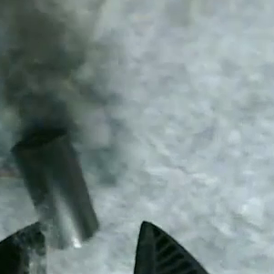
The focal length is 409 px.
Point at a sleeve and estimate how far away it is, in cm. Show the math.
Location: (57, 186)
Opposite edges: (34, 131), (81, 244)
Size in the image = sqrt((81 - 34)^2 + (244 - 131)^2) = 122 px
Real size: about 3.8 cm
Depth = focal length * real size / size in the image = 409 * 3.8 / 122 = 12.7 cm
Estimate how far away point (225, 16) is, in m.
0.133
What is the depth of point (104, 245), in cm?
14.5
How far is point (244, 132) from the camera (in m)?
0.145
